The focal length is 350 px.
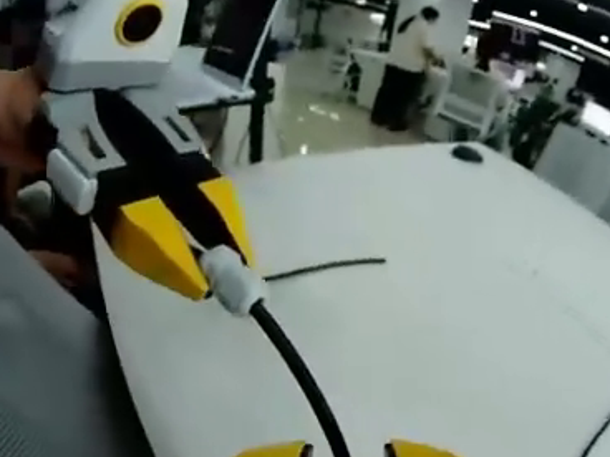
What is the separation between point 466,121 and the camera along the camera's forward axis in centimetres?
268.5

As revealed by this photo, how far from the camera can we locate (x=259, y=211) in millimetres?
562

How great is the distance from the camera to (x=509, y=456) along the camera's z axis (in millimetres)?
244

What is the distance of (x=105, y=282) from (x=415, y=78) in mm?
3696

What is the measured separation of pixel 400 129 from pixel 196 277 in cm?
392.8

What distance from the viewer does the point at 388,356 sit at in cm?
34.6

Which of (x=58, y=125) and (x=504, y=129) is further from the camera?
(x=504, y=129)

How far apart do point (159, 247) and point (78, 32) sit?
0.118 m

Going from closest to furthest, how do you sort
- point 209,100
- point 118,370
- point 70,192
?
point 70,192 → point 118,370 → point 209,100

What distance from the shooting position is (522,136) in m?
2.313

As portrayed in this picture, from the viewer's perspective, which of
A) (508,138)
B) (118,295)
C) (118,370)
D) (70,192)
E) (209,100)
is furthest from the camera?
(508,138)

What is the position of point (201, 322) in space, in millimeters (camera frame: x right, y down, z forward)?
(-114, 99, 362)

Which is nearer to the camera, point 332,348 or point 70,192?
point 70,192

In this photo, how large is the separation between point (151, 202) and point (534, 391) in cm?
41.9

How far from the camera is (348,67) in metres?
4.247

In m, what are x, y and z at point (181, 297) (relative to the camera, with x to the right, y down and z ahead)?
(-0.146, 0.077, 0.388)

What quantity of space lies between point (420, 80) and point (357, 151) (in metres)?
3.109

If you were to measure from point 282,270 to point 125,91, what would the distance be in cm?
31.5

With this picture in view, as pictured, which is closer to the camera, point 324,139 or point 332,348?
point 332,348

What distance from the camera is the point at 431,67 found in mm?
3271

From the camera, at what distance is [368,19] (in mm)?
5026

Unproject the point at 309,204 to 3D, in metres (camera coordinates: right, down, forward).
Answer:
(0.007, -0.041, 0.596)

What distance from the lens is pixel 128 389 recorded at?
28.5 cm
